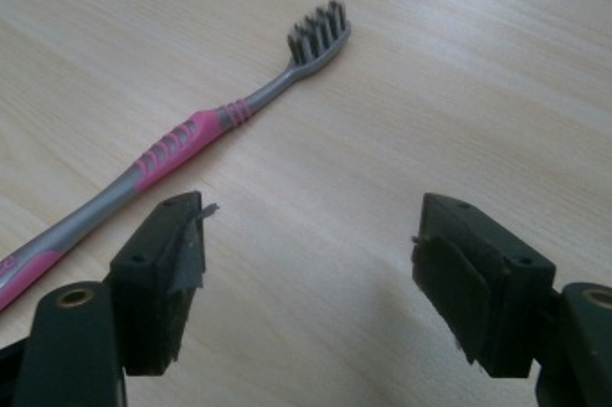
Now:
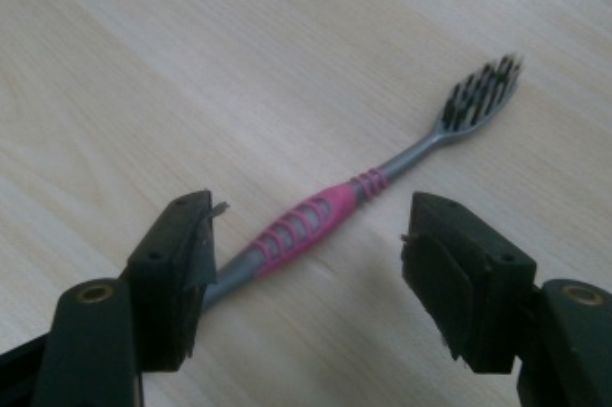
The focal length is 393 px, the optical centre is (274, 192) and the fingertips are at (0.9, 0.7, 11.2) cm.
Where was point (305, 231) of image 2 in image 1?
[176, 148]
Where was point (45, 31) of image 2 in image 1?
out of view
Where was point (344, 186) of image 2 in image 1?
[211, 111]
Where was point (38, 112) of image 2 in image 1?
out of view
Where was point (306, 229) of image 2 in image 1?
[177, 146]
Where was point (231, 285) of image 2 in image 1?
[113, 199]
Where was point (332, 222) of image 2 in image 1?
[199, 140]
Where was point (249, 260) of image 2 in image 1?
[130, 177]
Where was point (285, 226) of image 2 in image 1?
[160, 146]
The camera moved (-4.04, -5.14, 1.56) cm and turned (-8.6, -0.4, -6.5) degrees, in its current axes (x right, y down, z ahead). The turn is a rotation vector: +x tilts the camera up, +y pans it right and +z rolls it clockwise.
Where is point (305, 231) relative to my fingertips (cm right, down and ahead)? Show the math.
In image 1: (176, 148)
Lens distortion: small
Without the rotation = (176, 148) rotated by (8.6, 0.4, 6.5) degrees = (185, 76)
Parallax in y = 76 - 231 = -155 px
Pixels from centre = 76 - 192 = -116 px
Depth = (focal length * move down - pixels from centre * move ahead) / parallax = (393 * (-5.14) - (-116) * 1.56) / (-155) = (-2020.02 - (-180.96)) / (-155) = -1839.06 / (-155) = 11.9 cm
Right of the camera = (x - centre x) * depth / focal length = (305 - 274) * 11.9 / 393 = 0.9 cm
Down from the camera = (y - centre y) * depth / focal length = (231 - 192) * 11.9 / 393 = 1.2 cm
Offset = (right, down, depth) - fingertips = (0.9, 1.2, 11.9) - (0.9, 0.7, 11.2) = (0.0, 0.5, 0.7) cm
Would the fingertips close on that exact spot? yes
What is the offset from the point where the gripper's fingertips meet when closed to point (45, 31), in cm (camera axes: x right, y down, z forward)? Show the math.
In image 1: out of view, so can't triangulate
Depth ≈ 15.5 cm
Right of the camera = (x - centre x) * depth / focal length = (45 - 274) * 15.5 / 393 = -9.0 cm
Down from the camera = (y - centre y) * depth / focal length = (31 - 192) * 15.5 / 393 = -6.3 cm
Offset = (right, down, depth) - fingertips = (-9.0, -6.3, 15.5) - (0.9, 0.7, 11.2) = (-9.9, -7.0, 4.3) cm
Would the fingertips close on that exact spot? no
